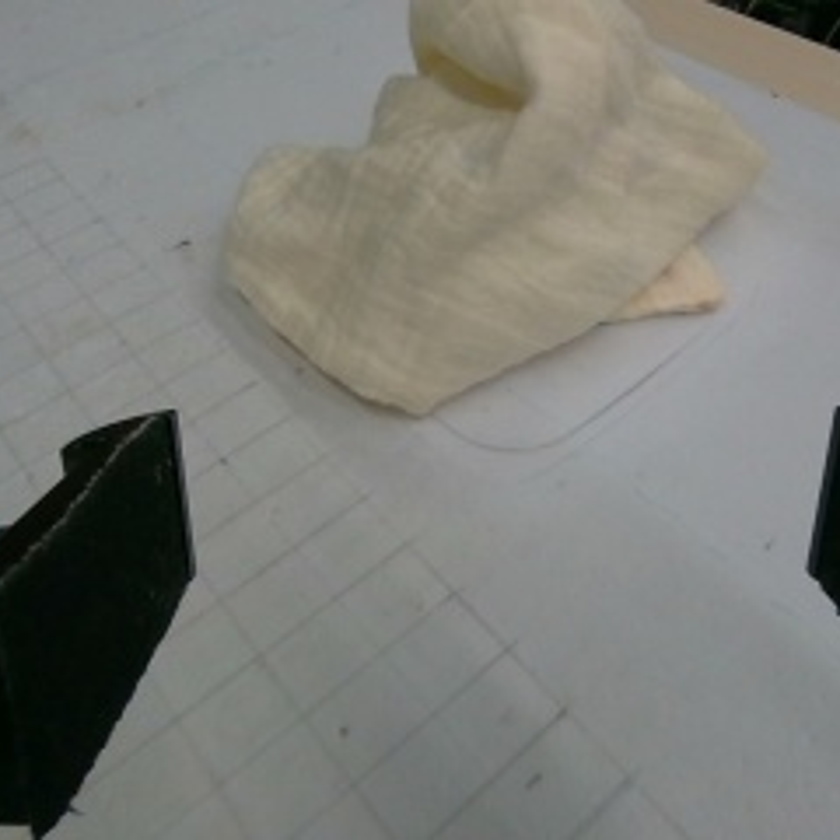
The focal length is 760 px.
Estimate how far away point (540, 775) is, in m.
0.168
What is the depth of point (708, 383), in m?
0.235
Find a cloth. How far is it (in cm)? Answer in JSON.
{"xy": [502, 211], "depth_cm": 21.2}
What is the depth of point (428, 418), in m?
0.233
